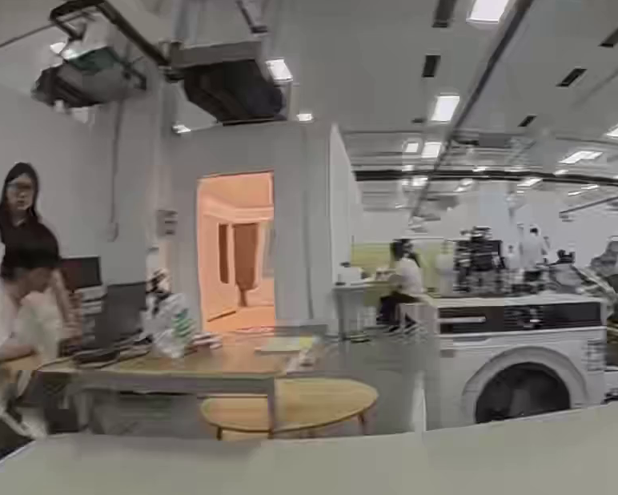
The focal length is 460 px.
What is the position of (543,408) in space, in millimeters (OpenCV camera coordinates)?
(775, 546, 1328)

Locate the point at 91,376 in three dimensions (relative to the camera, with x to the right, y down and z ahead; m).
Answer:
(-0.647, 0.329, 1.226)

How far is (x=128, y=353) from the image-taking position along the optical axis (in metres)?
1.336

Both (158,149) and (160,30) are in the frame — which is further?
(158,149)

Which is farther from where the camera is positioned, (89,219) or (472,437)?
(89,219)

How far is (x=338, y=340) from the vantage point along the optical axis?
5919mm

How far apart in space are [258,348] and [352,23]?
721.3 centimetres

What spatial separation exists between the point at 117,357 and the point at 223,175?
17.826ft

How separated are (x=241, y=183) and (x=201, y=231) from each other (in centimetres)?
86.0

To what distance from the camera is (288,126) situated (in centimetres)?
648.5

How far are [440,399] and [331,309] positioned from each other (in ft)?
16.179

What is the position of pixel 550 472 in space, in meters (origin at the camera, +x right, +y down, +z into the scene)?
(0.430, 0.422, 0.689)

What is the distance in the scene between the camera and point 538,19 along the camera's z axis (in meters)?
6.344

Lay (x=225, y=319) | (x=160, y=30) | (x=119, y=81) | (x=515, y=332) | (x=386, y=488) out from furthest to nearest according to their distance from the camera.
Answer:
(x=225, y=319), (x=119, y=81), (x=160, y=30), (x=515, y=332), (x=386, y=488)

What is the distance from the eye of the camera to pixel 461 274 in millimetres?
2564

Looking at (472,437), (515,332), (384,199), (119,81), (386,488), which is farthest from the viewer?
(384,199)

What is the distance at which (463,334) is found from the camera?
1.331 metres

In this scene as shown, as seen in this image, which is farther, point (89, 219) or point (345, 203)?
point (345, 203)

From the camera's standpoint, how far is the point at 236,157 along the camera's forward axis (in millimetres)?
6534

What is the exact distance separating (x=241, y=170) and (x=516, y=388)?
18.539ft

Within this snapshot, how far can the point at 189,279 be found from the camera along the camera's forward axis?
6403 mm

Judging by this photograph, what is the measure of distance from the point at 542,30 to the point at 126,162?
6.732 m

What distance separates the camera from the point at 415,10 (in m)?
6.856
